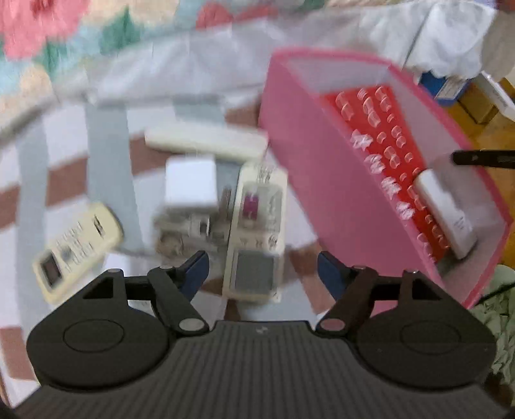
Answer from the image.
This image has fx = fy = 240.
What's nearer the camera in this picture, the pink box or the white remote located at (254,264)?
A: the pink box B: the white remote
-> A: the pink box
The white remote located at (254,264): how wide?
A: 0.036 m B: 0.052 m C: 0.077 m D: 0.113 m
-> B: 0.052 m
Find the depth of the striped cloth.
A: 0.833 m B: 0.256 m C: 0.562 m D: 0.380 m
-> B: 0.256 m
